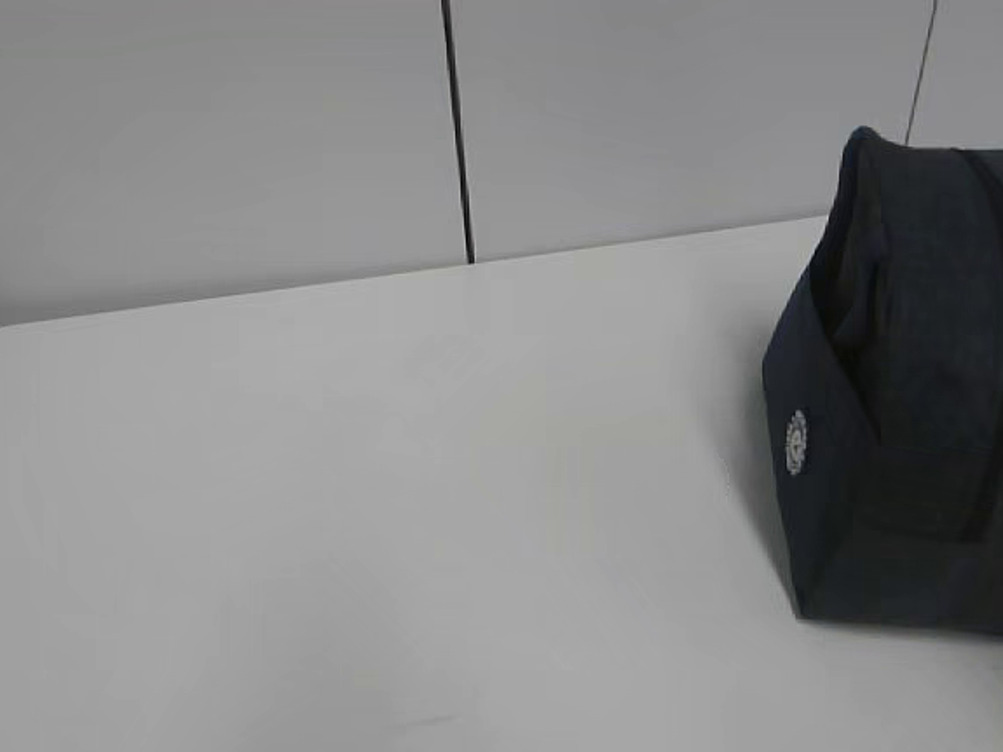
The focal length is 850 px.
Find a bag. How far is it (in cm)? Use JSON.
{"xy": [935, 358], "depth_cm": 30.3}
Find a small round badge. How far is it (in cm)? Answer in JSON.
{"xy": [796, 428], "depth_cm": 38.6}
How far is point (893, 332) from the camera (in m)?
0.308
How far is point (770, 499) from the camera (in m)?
0.429
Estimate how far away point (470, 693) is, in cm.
36.3
